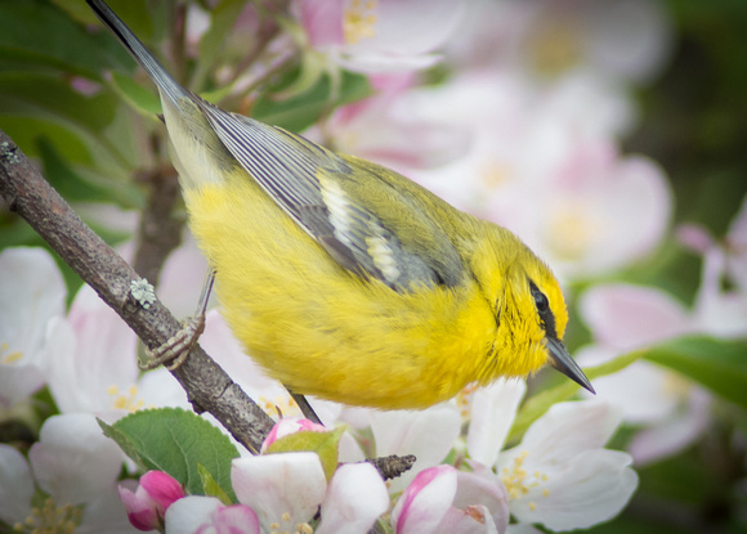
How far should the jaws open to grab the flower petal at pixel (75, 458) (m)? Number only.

0.015

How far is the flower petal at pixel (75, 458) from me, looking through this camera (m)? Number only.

0.211

